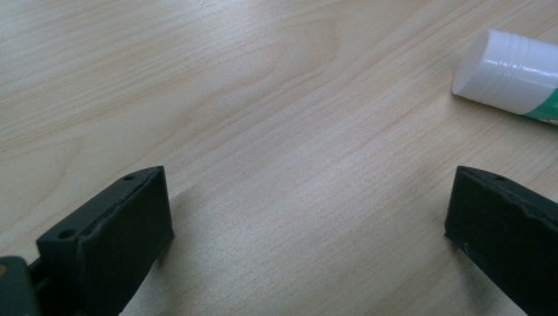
[INFO] the spot at pixel (444, 158) z distance from camera: 0.108 meters
[INFO] depth at the glue stick at (511, 75): 0.101 meters
[INFO] distance camera to the spot at pixel (78, 229): 0.053 meters
[INFO] depth to the spot at pixel (515, 270): 0.064 meters
[INFO] depth to the spot at pixel (482, 140): 0.112 meters
[INFO] line length the glue stick at (511, 75) to the spot at pixel (482, 273): 0.070 meters
